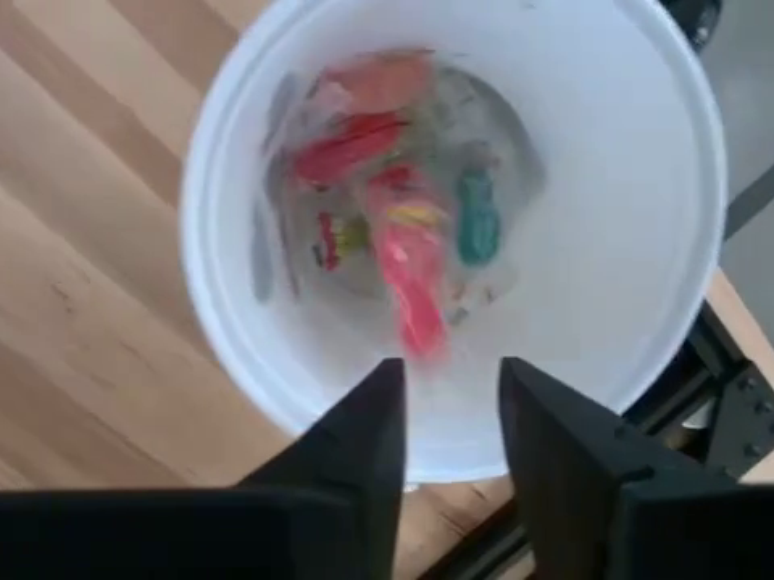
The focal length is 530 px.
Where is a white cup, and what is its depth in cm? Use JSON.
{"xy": [642, 242], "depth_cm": 16.1}
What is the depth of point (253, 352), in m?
0.143
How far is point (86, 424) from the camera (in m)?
0.254
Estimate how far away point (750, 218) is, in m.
1.268
